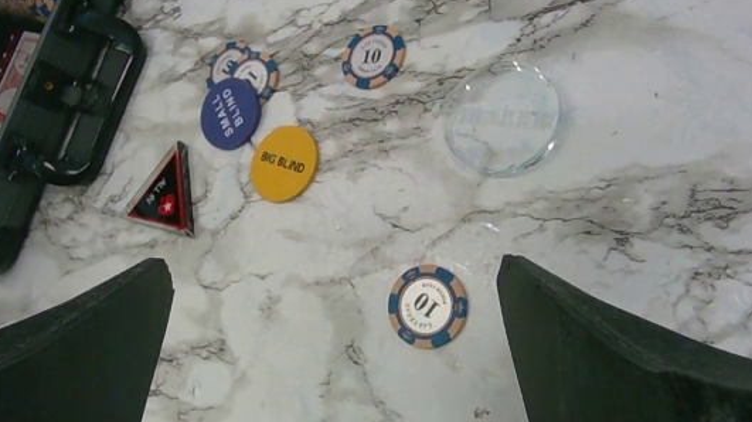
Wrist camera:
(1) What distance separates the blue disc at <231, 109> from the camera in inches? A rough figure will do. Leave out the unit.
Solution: 14
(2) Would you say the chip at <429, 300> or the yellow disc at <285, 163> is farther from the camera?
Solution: yellow disc
